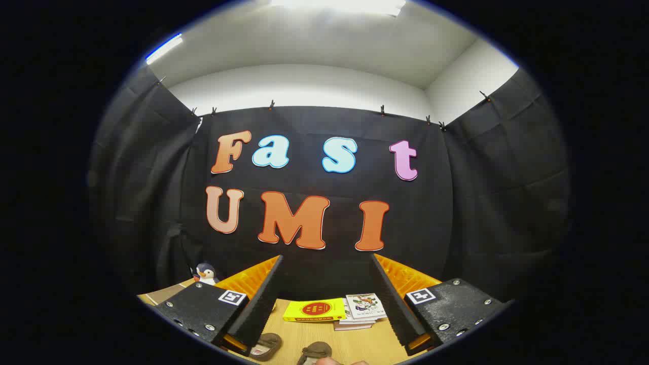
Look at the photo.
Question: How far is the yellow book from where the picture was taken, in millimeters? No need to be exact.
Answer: about 538 millimeters

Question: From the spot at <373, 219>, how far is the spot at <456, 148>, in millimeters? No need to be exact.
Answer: about 1035 millimeters

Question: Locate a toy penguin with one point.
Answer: <206, 274>

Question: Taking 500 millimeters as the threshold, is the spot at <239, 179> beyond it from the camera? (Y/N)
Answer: Y

